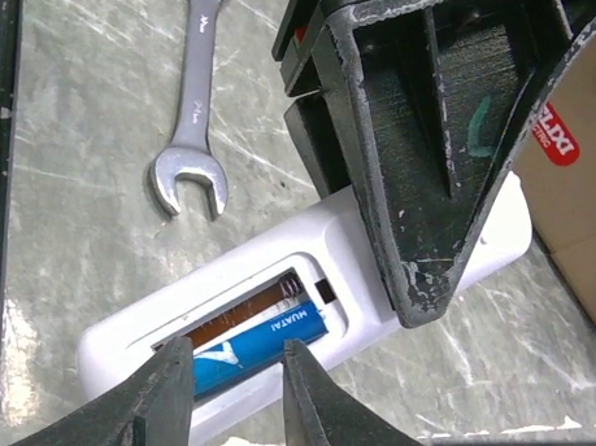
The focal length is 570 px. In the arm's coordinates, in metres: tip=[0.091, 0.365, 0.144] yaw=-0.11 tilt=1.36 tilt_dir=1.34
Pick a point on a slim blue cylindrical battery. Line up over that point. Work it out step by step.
Slim blue cylindrical battery: at (233, 359)
Spot straight below the gripper: (232, 352)
Offset right in the picture ≈ 0.000 m
Offset up in the picture ≈ -0.001 m
Picture right, in the arm's axes = (cos(yaw), sin(yaw)) = (cos(-0.11), sin(-0.11)) = (0.994, -0.110)
Picture up, in the arm's axes = (-sin(yaw), cos(yaw)) = (0.110, 0.994)
Move = offset right × picture right + offset up × picture up = 0.000 × (0.994, -0.110) + (-0.001) × (0.110, 0.994) = (0.000, -0.001) m
Goal = tip + move = (0.091, 0.365) + (0.000, -0.001) = (0.091, 0.364) m
Distance to move = √(0.000² + (-0.001)²) = 0.001 m
Already lined up (within 0.02 m)? 0.001 < 0.02, so yes
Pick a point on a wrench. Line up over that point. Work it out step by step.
Wrench: at (187, 160)
Spot straight below the gripper: (232, 352)
Offset right in the picture ≈ 0.029 m (measured parallel to the ground, though from here the point appears left of the landing spot)
Offset up in the picture ≈ 0.161 m
Picture right, in the arm's axes = (cos(yaw), sin(yaw)) = (cos(-0.11), sin(-0.11)) = (0.994, -0.110)
Picture up, in the arm's axes = (-sin(yaw), cos(yaw)) = (0.110, 0.994)
Move = offset right × picture right + offset up × picture up = 0.029 × (0.994, -0.110) + 0.161 × (0.110, 0.994) = (0.047, 0.157) m
Goal = tip + move = (0.091, 0.365) + (0.047, 0.157) = (0.138, 0.522) m
Distance to move = √(0.047² + 0.157²) = 0.164 m
Already lined up (within 0.02 m)? 0.164 ≥ 0.02, so no
